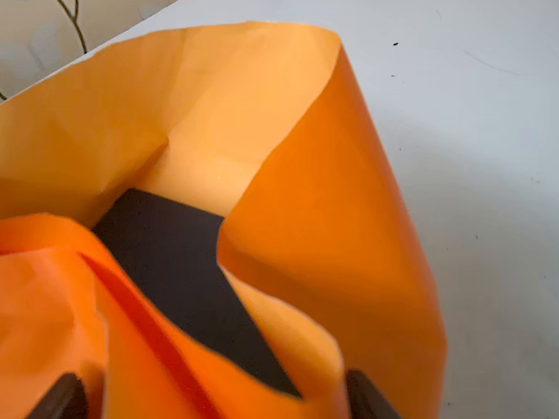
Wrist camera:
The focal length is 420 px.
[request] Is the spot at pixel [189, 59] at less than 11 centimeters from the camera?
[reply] no
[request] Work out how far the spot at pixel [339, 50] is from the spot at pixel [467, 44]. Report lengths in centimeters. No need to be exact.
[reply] 34
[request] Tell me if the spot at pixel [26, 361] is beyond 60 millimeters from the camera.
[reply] yes
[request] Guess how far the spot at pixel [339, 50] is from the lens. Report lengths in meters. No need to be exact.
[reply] 0.12
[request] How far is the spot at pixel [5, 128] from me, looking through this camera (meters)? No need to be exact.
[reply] 0.11
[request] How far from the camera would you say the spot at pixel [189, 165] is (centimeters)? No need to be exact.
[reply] 16
